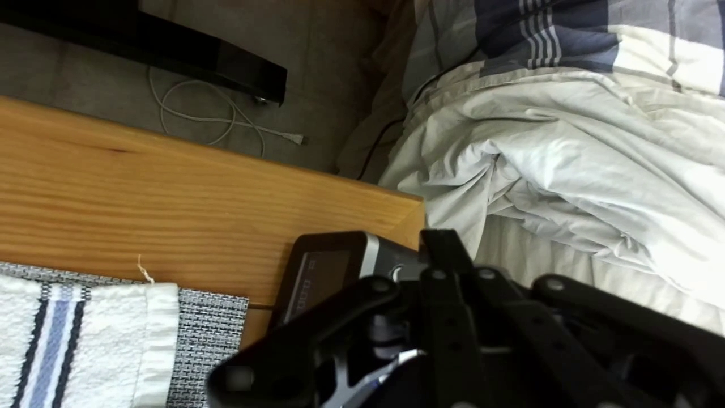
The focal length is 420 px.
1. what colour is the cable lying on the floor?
white or pale grey
2. Tell me the distance from the viewpoint to the towel @ [101, 345]. Answer in centimeters.
18.1 cm
3. How far is the worktop @ [187, 199] away from the bed @ [538, 135]? Answer in centimeters.
34.2 cm
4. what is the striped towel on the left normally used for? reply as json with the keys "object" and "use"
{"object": "towel", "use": "drying or wiping things"}
5. Range to the worktop @ [187, 199]? Answer in centimeters.
21.3 cm
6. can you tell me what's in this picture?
a black gripper reaches over the corner of a wooden table holding a striped towel and a dark device, with rumpled bedding on the right and a pale cable on the floor.
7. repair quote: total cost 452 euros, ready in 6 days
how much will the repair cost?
the repair will cost 452 euros.
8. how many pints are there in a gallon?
8 pints
